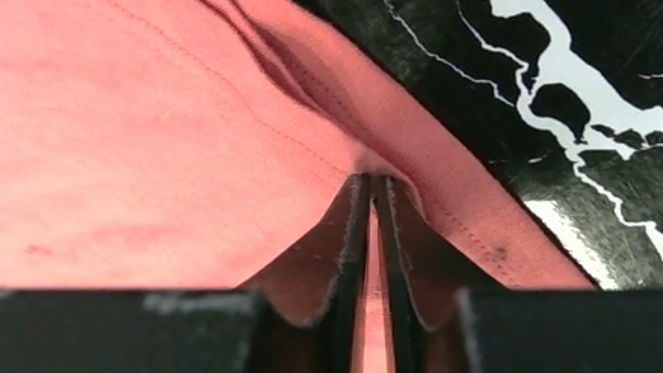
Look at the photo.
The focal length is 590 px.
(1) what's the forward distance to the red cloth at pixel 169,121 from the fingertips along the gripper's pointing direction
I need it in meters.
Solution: 0.023
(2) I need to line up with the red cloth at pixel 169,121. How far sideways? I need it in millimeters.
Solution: left 57
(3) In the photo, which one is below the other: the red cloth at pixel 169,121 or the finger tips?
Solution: the finger tips
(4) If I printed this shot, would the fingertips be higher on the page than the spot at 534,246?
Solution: yes
